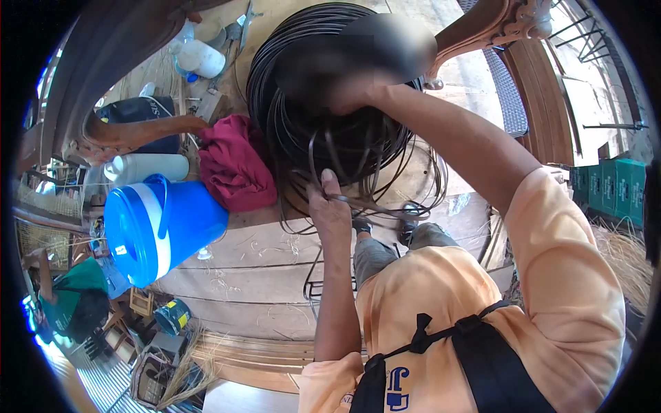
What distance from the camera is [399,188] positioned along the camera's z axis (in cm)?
39.3

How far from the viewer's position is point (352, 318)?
0.323 m

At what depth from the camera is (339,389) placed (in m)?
0.226

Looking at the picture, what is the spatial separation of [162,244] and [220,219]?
0.639 ft

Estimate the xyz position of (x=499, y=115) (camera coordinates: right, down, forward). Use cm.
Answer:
(36.8, -22.0, 33.3)

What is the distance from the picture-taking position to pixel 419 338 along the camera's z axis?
232mm

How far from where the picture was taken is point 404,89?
0.670 ft

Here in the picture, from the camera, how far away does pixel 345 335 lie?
30.0 cm

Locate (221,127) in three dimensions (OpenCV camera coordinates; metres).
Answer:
(-0.213, -0.158, 0.327)

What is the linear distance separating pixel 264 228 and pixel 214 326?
1220 millimetres

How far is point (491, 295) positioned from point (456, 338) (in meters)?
0.144

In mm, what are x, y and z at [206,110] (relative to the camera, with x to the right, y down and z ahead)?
(-297, -233, 373)

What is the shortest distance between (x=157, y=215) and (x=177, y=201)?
0.051m

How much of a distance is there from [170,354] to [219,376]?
57.7 cm

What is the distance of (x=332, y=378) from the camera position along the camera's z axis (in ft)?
0.777

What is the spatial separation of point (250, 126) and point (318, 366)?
1.457 ft

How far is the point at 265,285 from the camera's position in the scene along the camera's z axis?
4.499 ft

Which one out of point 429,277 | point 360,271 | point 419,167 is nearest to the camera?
point 429,277

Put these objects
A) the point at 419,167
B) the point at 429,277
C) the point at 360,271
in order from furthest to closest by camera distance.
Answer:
the point at 360,271
the point at 419,167
the point at 429,277

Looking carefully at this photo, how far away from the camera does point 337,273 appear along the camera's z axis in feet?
0.996

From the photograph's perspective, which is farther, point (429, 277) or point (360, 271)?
point (360, 271)

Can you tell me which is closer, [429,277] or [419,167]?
[429,277]
